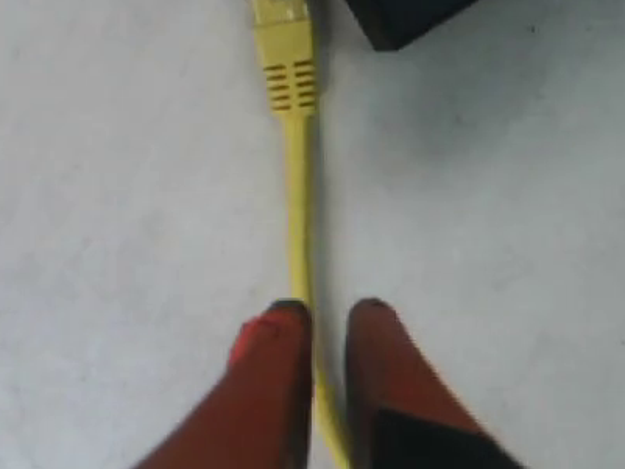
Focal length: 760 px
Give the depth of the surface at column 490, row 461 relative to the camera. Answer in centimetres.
It's roughly 7.8 centimetres from the lens.
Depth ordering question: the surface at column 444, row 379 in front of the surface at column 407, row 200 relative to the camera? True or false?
True
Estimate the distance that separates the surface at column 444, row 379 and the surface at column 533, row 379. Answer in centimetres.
Approximately 8.5 centimetres.
